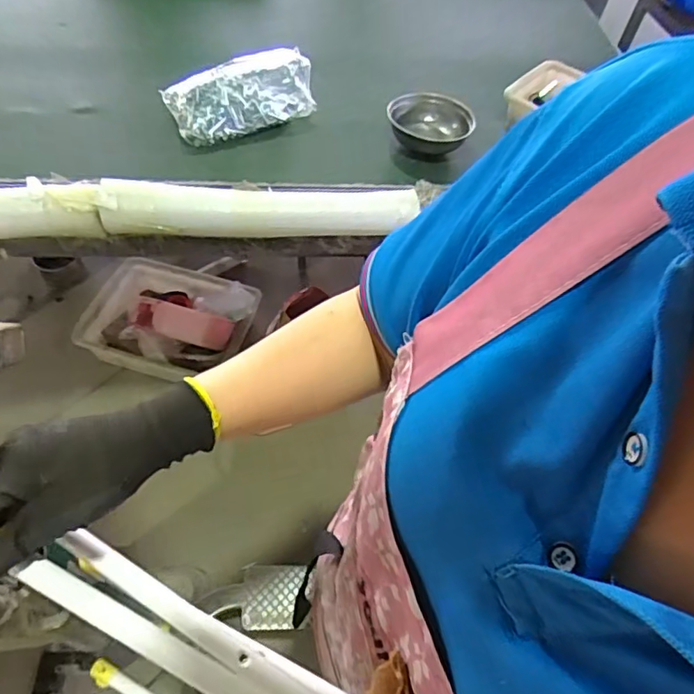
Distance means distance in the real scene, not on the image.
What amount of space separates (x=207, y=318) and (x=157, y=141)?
686 mm

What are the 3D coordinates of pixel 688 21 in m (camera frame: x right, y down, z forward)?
(1.274, -1.212, 2.020)

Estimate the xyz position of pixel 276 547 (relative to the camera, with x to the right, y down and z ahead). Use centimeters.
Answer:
(-18.4, 52.6, 142.3)

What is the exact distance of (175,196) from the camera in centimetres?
84.5

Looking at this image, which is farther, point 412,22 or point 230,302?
point 230,302

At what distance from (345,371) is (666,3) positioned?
2405 millimetres

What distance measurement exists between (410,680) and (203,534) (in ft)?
3.963

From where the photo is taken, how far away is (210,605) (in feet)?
3.653

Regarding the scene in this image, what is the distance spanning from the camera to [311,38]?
1368 mm

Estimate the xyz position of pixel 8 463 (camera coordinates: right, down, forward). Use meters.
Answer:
(-0.189, 0.065, 0.303)

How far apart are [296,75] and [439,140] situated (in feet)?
0.979

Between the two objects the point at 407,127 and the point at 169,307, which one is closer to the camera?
the point at 407,127

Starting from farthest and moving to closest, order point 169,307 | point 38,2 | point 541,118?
point 169,307
point 38,2
point 541,118

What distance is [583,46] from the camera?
5.121 ft

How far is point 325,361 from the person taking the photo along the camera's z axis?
383 millimetres

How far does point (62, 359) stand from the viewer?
6.161 feet

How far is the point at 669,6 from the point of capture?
2.031 metres

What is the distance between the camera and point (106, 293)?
179.7cm

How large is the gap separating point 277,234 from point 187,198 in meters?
0.148

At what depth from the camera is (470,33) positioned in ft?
4.675

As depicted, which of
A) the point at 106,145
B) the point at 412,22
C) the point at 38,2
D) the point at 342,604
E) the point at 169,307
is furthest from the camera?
the point at 169,307

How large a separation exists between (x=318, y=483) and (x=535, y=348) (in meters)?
1.338

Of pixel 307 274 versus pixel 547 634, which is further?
pixel 307 274
